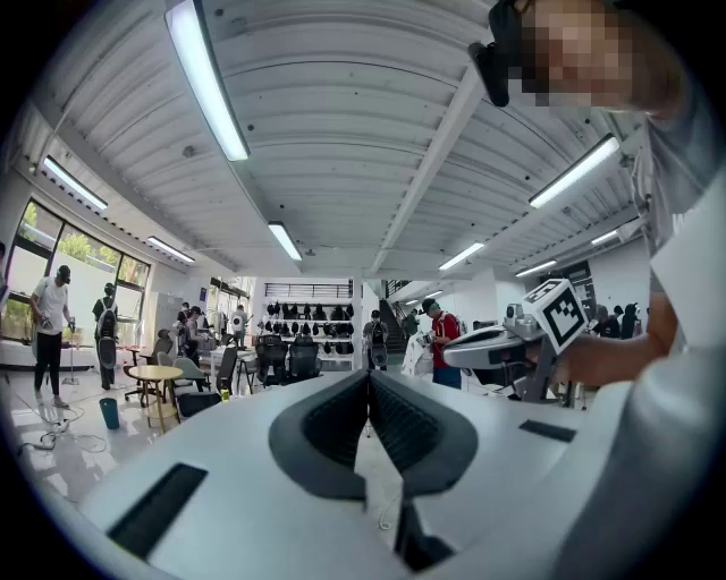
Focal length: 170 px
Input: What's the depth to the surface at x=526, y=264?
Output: about 4.04 metres
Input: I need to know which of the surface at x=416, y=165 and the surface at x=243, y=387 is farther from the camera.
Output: the surface at x=243, y=387
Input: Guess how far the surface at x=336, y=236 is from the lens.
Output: about 3.05 metres
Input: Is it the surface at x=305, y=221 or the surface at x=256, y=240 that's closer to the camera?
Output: the surface at x=305, y=221
